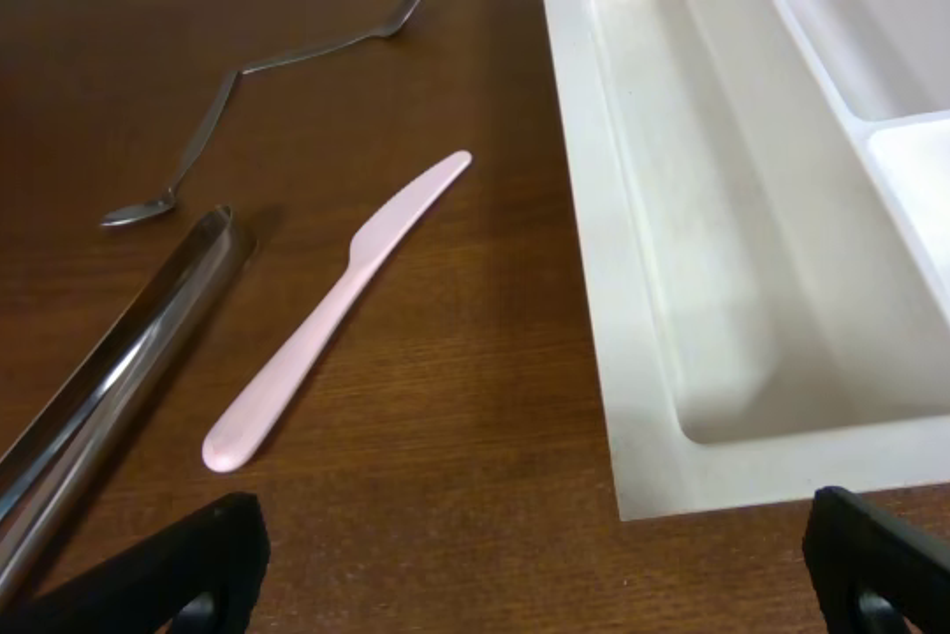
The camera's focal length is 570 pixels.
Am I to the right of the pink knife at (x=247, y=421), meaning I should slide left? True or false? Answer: True
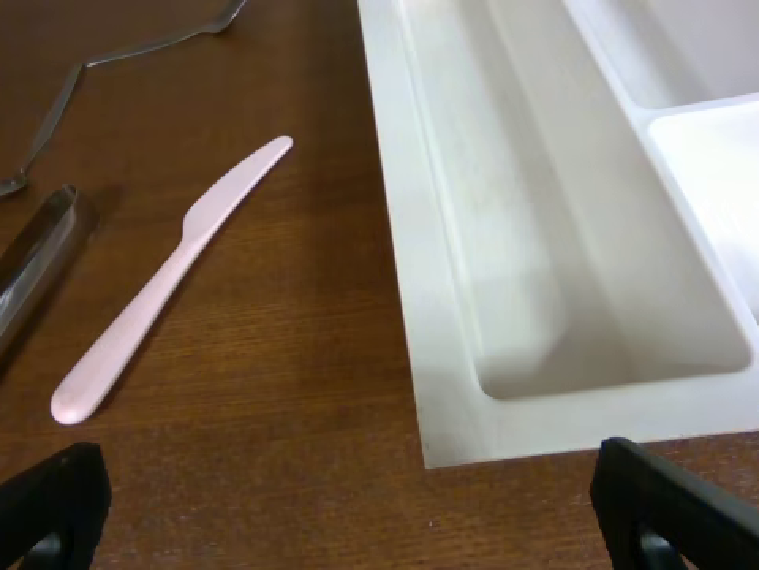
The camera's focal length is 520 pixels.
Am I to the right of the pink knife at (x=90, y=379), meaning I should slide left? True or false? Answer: True
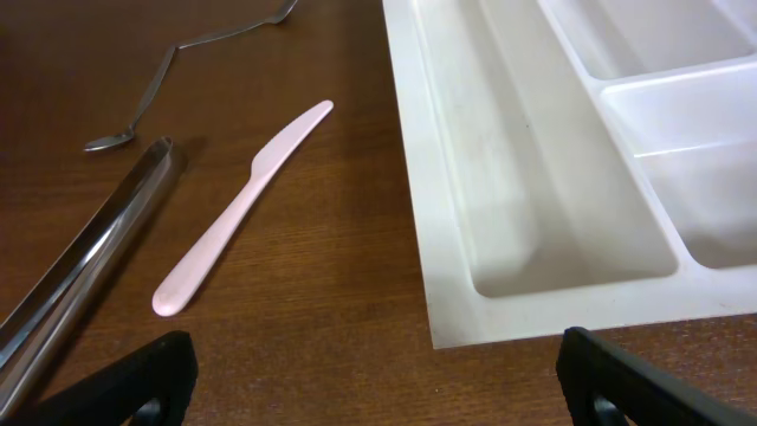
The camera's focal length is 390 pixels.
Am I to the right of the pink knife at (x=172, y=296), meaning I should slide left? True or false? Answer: True
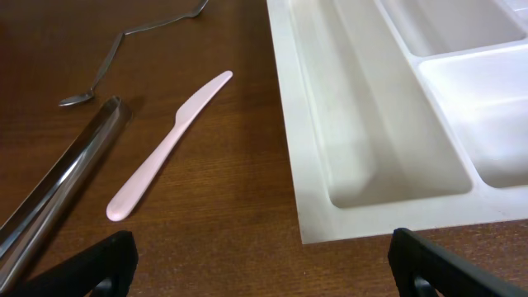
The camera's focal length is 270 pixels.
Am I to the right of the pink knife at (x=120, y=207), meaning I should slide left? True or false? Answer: True
